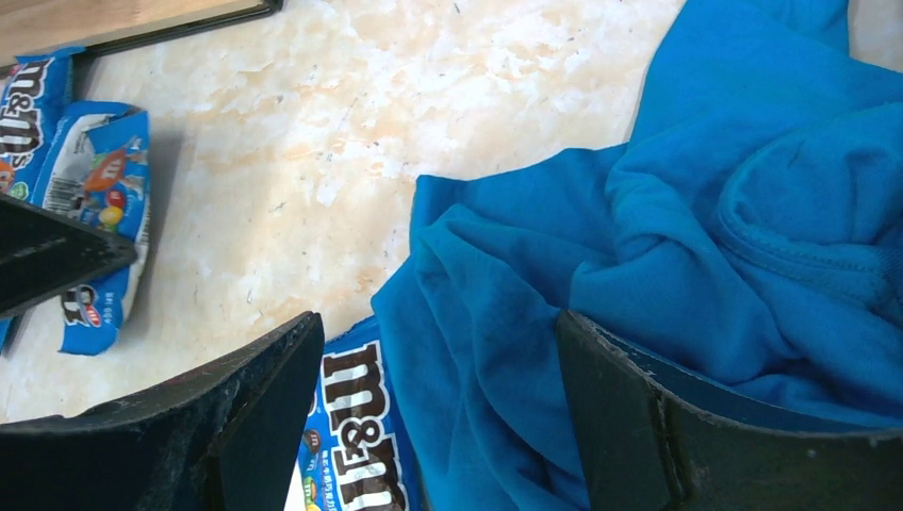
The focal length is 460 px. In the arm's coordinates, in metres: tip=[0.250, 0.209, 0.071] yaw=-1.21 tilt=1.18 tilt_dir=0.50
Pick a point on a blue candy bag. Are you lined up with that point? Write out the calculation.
Blue candy bag: pixel (356, 455)
Spot straight below the gripper: (468, 334)
Gap right in the image ≈ -0.052 m
Gap up in the image ≈ -0.047 m
Image right, in the arm's axes = (cos(yaw), sin(yaw)) = (cos(-1.21), sin(-1.21)) = (0.353, -0.936)
Image up, in the arm's axes = (-sin(yaw), cos(yaw)) = (0.936, 0.353)
Move = gap right × image right + gap up × image up = -0.052 × (0.353, -0.936) + (-0.047) × (0.936, 0.353) = (-0.062, 0.032) m
Goal = tip + move = (0.250, 0.209) + (-0.062, 0.032) = (0.188, 0.241) m
Distance to move = √((-0.062)² + 0.032²) = 0.070 m
Lined up (within 0.02 m)? 0.070 ≥ 0.02, so no
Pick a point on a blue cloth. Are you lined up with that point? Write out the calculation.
Blue cloth: pixel (769, 137)
Spot straight below the gripper: (468, 334)
Gap right in the image ≈ 0.109 m
Gap up in the image ≈ 0.059 m
Image right, in the arm's axes = (cos(yaw), sin(yaw)) = (cos(-1.21), sin(-1.21)) = (0.353, -0.936)
Image up, in the arm's axes = (-sin(yaw), cos(yaw)) = (0.936, 0.353)
Move = gap right × image right + gap up × image up = 0.109 × (0.353, -0.936) + 0.059 × (0.936, 0.353) = (0.094, -0.081) m
Goal = tip + move = (0.250, 0.209) + (0.094, -0.081) = (0.344, 0.128) m
Distance to move = √(0.094² + (-0.081)²) = 0.124 m
Lined up (within 0.02 m)? 0.124 ≥ 0.02, so no
